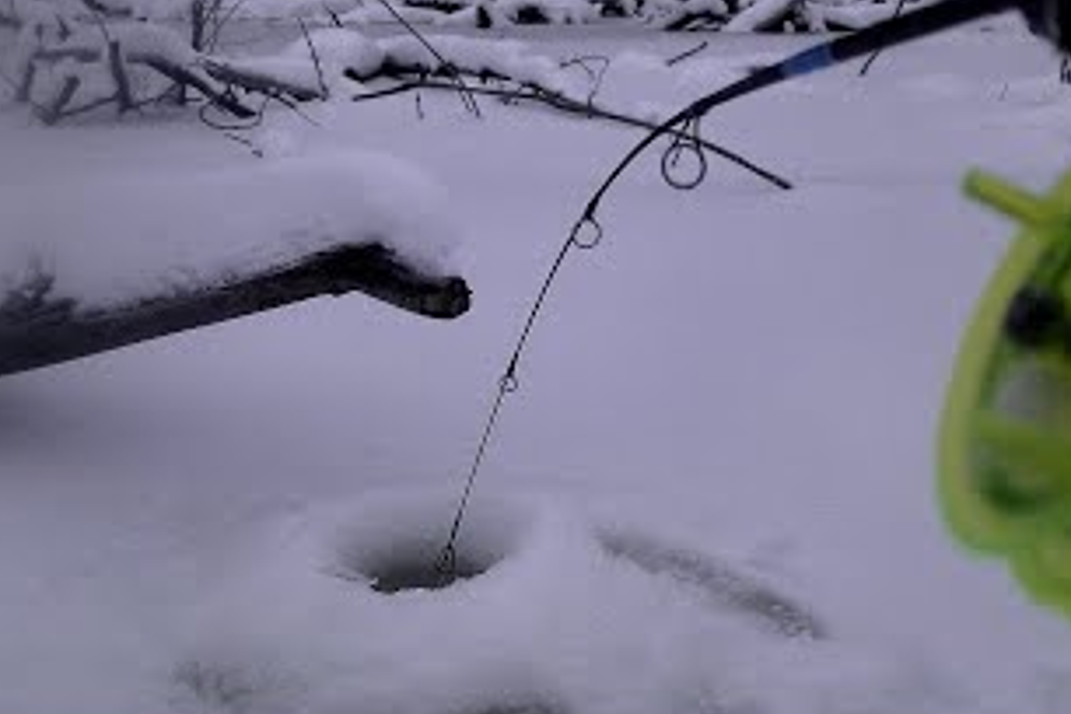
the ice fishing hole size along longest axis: 0.6ft.
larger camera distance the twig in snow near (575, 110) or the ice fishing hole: The twig in snow.
